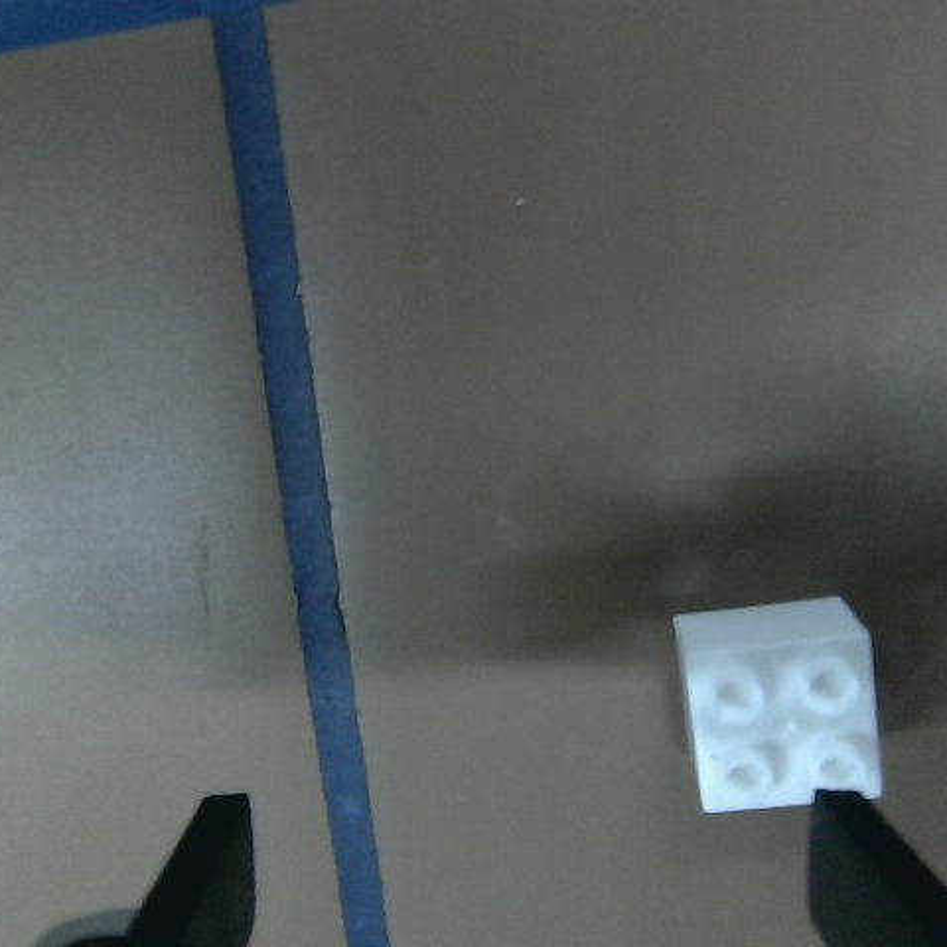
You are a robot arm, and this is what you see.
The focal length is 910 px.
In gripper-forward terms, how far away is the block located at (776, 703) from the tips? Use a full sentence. Along the gripper's pointing direction, the block located at (776, 703) lies ahead of the fingertips by 0.6cm.
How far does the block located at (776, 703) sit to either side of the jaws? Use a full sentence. The lateral move that lines the hand up with the block located at (776, 703) is 4.3cm to the right.
